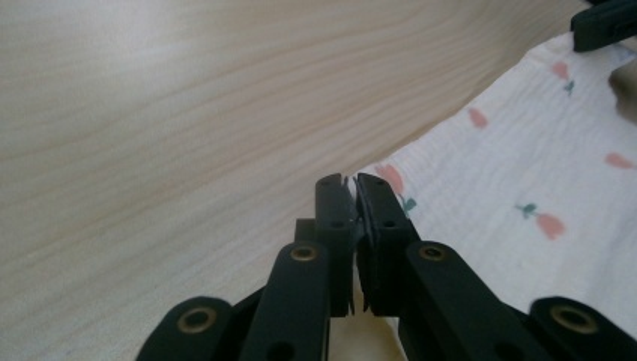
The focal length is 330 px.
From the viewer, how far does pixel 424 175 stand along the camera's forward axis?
0.545 feet

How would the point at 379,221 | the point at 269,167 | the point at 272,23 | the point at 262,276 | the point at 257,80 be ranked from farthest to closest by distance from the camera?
the point at 272,23 → the point at 257,80 → the point at 269,167 → the point at 262,276 → the point at 379,221

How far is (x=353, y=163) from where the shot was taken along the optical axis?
0.519ft

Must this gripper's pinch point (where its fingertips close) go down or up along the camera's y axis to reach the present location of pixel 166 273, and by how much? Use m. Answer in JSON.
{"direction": "down", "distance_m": 0.024}

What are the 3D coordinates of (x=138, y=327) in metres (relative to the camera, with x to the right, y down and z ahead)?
(-0.055, 0.045, 0.100)

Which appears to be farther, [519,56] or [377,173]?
[519,56]

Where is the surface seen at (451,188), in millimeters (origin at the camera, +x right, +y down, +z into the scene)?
(68, 4, 167)

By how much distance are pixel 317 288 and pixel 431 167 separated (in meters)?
0.127

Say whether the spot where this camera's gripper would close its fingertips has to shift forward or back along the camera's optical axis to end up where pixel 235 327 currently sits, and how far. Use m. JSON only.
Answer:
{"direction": "back", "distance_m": 0.054}

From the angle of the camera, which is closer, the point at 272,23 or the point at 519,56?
the point at 272,23

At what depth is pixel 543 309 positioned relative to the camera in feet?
0.189

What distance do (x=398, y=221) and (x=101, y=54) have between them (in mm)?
154

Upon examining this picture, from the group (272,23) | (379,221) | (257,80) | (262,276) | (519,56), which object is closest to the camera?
(379,221)

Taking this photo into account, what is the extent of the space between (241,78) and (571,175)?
19.8 cm

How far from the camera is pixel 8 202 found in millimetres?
107

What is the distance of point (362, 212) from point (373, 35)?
17.0cm

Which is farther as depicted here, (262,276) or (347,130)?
(347,130)

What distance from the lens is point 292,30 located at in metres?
0.199

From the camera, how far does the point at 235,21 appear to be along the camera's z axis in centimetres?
18.8

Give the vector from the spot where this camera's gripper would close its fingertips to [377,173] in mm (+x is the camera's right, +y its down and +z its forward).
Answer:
(19, -11, 44)

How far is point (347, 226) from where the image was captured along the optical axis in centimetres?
8.0

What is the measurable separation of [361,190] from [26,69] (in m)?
0.146

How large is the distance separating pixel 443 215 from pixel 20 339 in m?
0.158

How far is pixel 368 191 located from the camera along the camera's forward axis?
0.316ft

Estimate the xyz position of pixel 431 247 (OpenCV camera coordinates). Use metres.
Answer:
(0.025, 0.015, 0.073)

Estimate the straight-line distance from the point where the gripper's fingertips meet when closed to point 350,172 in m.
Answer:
0.043

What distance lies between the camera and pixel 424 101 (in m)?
0.200
